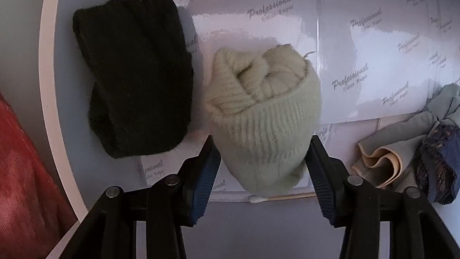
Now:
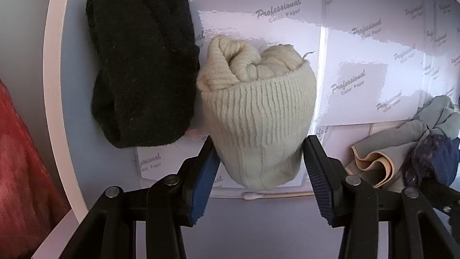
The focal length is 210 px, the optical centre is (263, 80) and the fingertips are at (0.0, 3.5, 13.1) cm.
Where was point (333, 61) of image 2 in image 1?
[333, 56]
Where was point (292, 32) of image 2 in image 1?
[288, 30]
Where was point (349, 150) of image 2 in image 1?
[355, 148]
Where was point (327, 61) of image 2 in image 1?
[326, 57]
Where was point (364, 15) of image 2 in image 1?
[363, 5]
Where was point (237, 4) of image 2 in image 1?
[229, 5]
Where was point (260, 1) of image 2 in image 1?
[251, 0]
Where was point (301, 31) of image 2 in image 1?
[296, 28]
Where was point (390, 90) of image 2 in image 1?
[396, 82]
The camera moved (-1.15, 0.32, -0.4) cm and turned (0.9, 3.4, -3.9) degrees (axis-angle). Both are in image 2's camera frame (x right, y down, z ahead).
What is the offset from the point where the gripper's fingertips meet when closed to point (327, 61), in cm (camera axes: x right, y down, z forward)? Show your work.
In image 1: (326, 57)
Lens distortion: small
With the camera's turn undone = (326, 57) rotated by (-0.9, -3.4, 3.9) degrees = (314, 65)
Disparity in x = 314 - 327 = -13 px
Pixels from centre = 314 - 263 = 51 px
Depth = (focal length × move right - pixels from centre × move ahead) / disparity = (210 × (-1.15) - 51 × (-0.4)) / (-13) = (-241.5 - (-20.4)) / (-13) = -221.1 / (-13) = 17.0 cm
Right of the camera ≈ 5.4 cm
Down from the camera ≈ -1.6 cm
Offset = (right, down, depth) - fingertips = (5.4, -1.6, 17.0) - (0.0, 3.5, 13.1) = (5.4, -5.1, 3.9) cm
Is that point where the fingertips would close? no
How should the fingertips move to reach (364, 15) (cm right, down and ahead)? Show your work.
In image 1: (363, 5)
Lens distortion: noticeable, but triangulation still works here
With the camera's turn undone = (363, 5) rotated by (-0.9, -3.4, 3.9) degrees = (352, 17)
Disparity in x = 352 - 364 = -12 px
Pixels from centre = 352 - 263 = 89 px
Depth = (focal length × move right - pixels from centre × move ahead) / disparity = (210 × (-1.15) - 89 × (-0.4)) / (-12) = (-241.5 - (-35.6)) / (-12) = -205.9 / (-12) = 17.2 cm
Right of the camera ≈ 9.5 cm
Down from the camera ≈ -6.1 cm
Offset = (right, down, depth) - fingertips = (9.5, -6.1, 17.2) - (0.0, 3.5, 13.1) = (9.5, -9.6, 4.1) cm
Is that point where the fingertips would close? no
